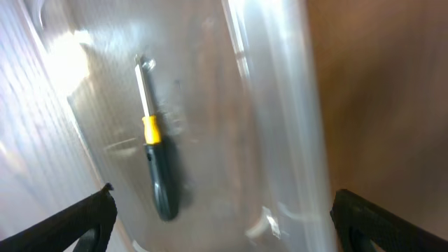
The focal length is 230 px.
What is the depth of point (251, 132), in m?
0.22
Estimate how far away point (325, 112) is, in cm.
22.1
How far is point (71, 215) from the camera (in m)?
0.07
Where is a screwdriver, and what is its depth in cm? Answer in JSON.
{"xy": [165, 196], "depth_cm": 21.3}
